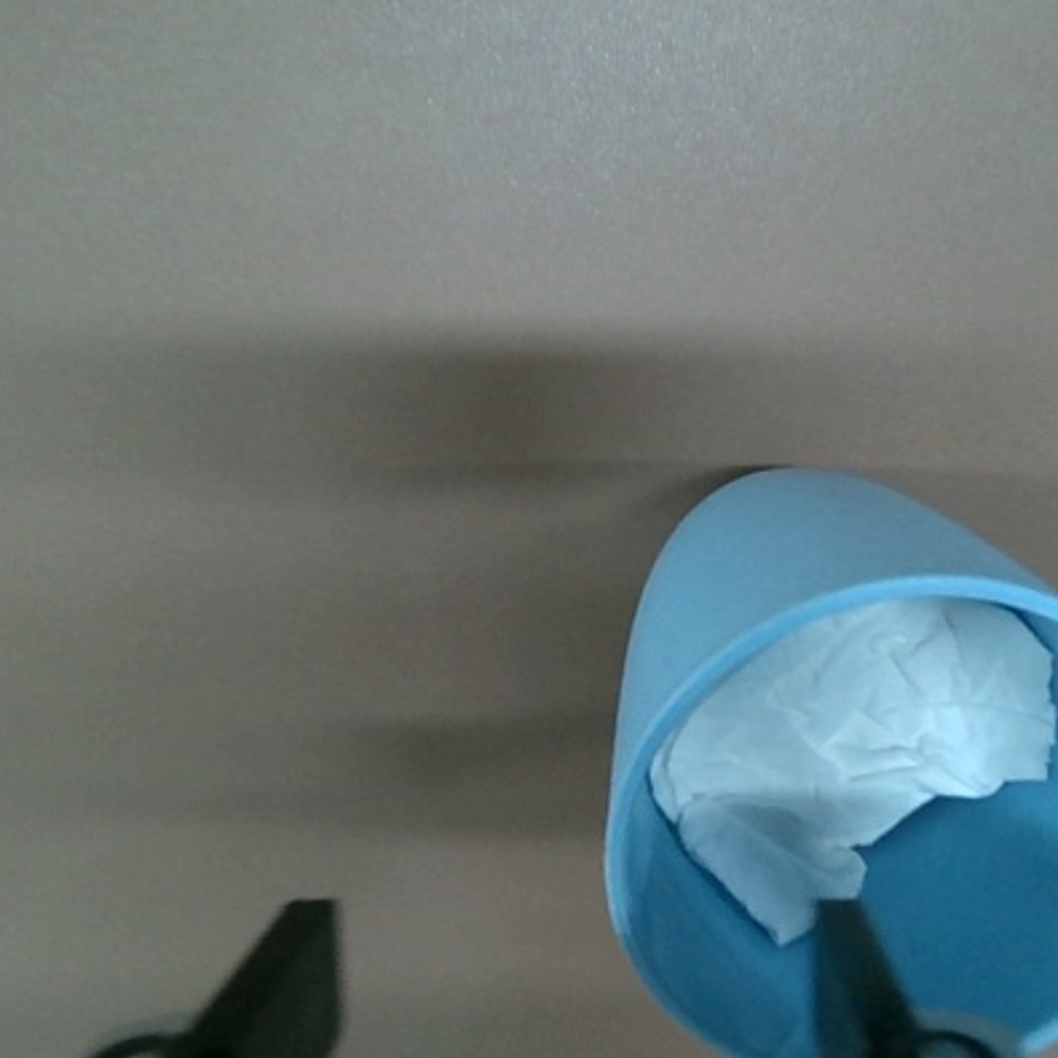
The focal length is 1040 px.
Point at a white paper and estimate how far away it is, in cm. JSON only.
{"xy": [885, 708], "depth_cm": 18.4}
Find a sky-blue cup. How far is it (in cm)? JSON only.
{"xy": [1021, 903], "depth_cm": 16.3}
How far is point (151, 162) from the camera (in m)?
0.201
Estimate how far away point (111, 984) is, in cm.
26.0
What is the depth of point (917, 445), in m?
0.225
